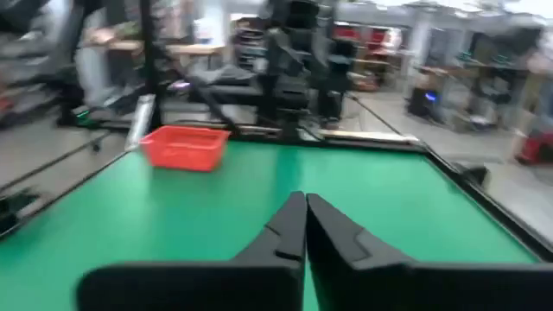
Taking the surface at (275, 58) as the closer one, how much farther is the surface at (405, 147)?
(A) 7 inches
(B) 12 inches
B
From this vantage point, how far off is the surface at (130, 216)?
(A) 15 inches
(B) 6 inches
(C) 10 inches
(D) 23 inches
A
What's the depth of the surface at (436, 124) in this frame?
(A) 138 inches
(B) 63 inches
A
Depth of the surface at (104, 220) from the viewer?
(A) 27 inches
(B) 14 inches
B
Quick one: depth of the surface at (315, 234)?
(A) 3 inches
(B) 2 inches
A
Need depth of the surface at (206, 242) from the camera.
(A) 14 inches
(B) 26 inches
A
